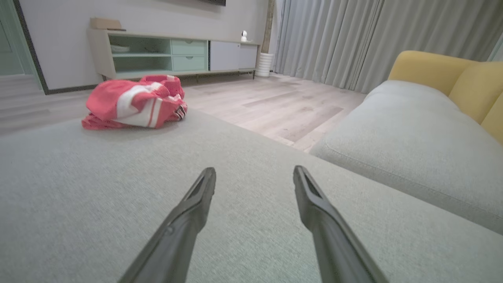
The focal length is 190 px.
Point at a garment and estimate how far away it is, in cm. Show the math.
Location: (142, 103)
Edges: (133, 81), (134, 125)
Size in pixels = √((134 − 133)² + (125 − 81)²) = 44 px
Physical size ≈ 7.8 cm
Depth = focal length × physical size ÷ size in pixels = 190 × 7.8 ÷ 44 = 33.7 cm
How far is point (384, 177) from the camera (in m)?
0.425
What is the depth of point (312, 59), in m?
3.471
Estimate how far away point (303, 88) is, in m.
2.868
